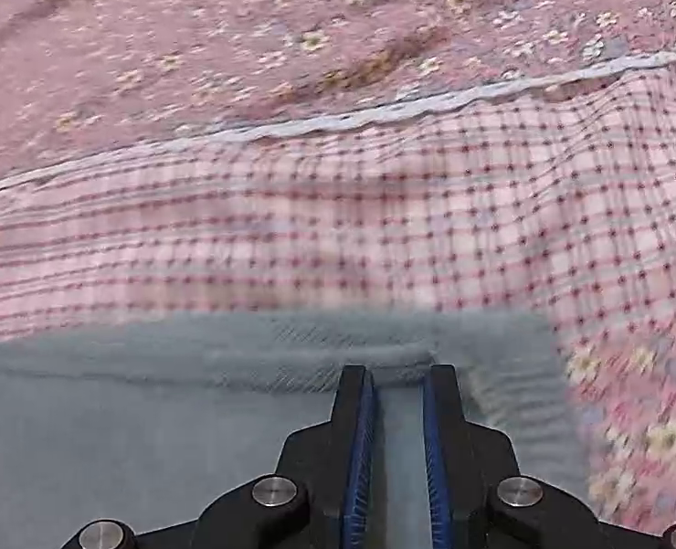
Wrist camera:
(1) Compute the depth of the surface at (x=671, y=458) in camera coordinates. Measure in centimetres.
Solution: 10.3 cm.
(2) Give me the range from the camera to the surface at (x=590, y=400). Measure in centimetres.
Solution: 11.7 cm.
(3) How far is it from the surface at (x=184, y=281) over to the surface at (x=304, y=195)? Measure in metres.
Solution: 0.043 m.
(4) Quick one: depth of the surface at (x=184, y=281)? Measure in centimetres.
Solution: 15.5 cm.
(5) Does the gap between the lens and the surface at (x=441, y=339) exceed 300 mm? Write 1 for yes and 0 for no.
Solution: 0
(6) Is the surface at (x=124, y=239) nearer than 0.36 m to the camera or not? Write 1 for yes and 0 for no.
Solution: 1
